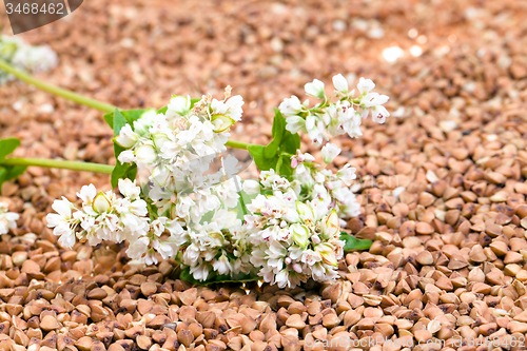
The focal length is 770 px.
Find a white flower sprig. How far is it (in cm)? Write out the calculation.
Position in the image: (218, 205)
Edges: (47, 220), (354, 173)
Apparent span = √((354 − 47)² + (220 − 173)²) = 311 px
Actual span ≈ 6.9 cm
Depth = focal length × actual span ÷ apparent span = 770 × 6.9 ÷ 311 = 17.1 cm
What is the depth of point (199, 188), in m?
0.170
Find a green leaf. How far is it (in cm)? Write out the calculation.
Position in the image: (216, 278)
Edges: (179, 276), (260, 278)
Apparent span = √((260 − 179)² + (278 − 276)²) = 81 px
Actual span ≈ 2.0 cm
Depth = focal length × actual span ÷ apparent span = 770 × 2.0 ÷ 81 = 19.0 cm
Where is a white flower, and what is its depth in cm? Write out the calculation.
Position in the image: (62, 221)
Edges: (58, 200), (65, 247)
Apparent span = √((65 − 58)² + (247 − 200)²) = 48 px
Actual span ≈ 1.0 cm
Depth = focal length × actual span ÷ apparent span = 770 × 1.0 ÷ 48 = 16.0 cm
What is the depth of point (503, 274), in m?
0.183
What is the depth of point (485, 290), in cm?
17.9
